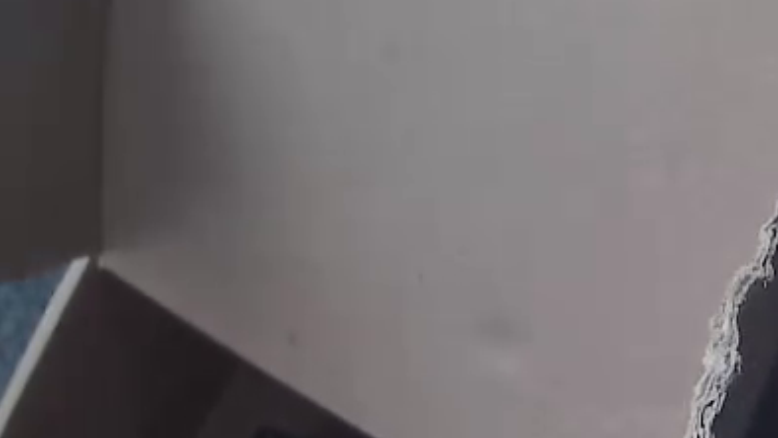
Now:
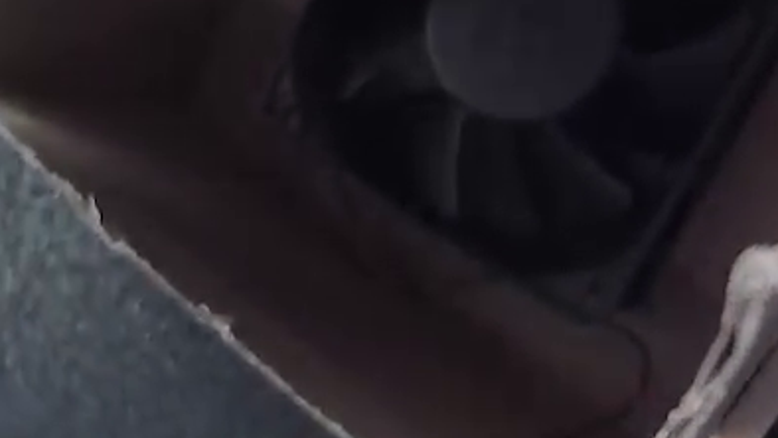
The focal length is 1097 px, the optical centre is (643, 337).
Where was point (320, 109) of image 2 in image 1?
out of view
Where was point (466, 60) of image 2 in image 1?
out of view
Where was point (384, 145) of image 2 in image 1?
out of view
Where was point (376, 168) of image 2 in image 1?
out of view
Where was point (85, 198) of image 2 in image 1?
out of view
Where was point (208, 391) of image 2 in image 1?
out of view
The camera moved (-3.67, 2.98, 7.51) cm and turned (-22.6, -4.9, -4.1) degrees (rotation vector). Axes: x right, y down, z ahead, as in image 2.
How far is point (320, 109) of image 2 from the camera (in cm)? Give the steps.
Match in image 1: out of view, so can't triangulate
Depth by eye ≈ 22.0 cm
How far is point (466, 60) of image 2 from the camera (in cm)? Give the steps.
Match in image 1: out of view, so can't triangulate
Depth by eye ≈ 21.2 cm
